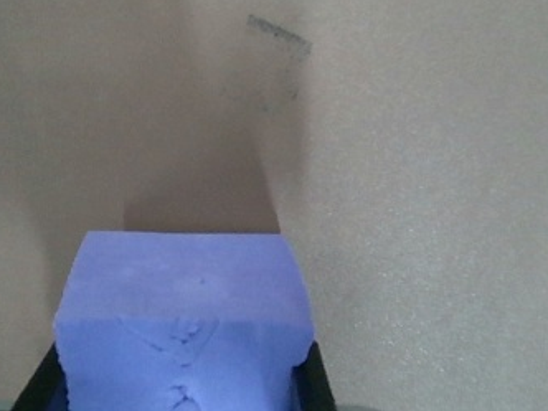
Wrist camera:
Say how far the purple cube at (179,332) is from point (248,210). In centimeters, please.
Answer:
6.4cm
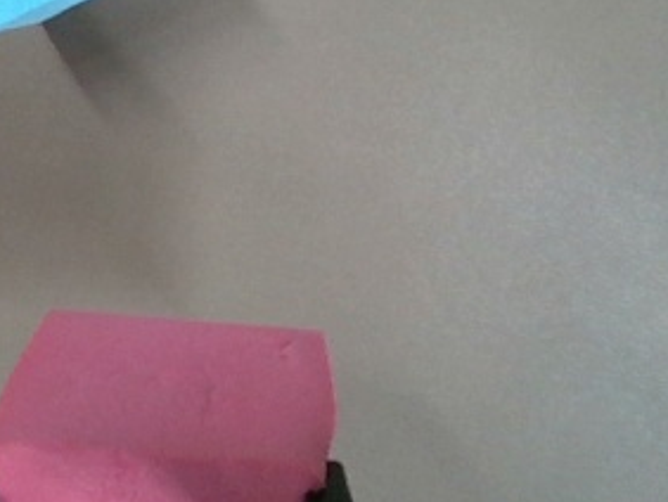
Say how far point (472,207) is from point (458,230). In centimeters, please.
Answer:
0.9cm
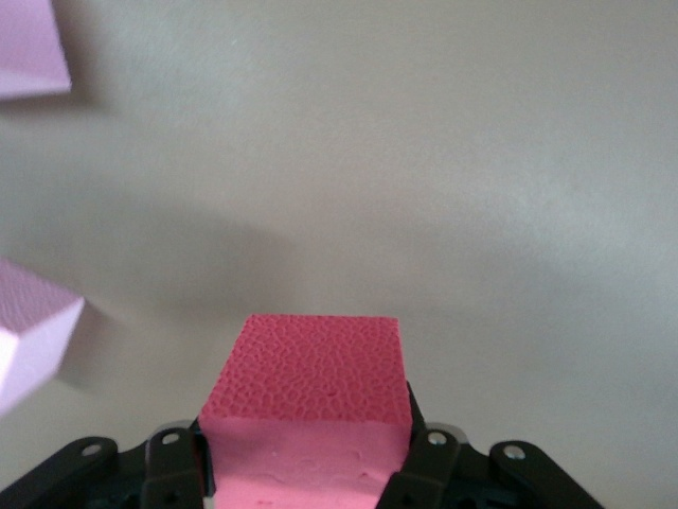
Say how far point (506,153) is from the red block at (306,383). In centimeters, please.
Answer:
20.1cm
